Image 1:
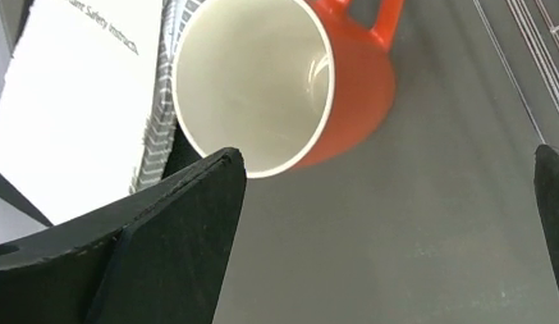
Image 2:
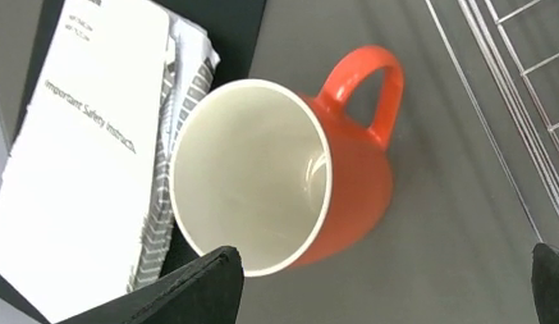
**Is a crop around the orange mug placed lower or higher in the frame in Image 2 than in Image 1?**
lower

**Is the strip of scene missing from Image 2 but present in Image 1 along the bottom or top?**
bottom

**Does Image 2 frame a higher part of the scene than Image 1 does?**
yes

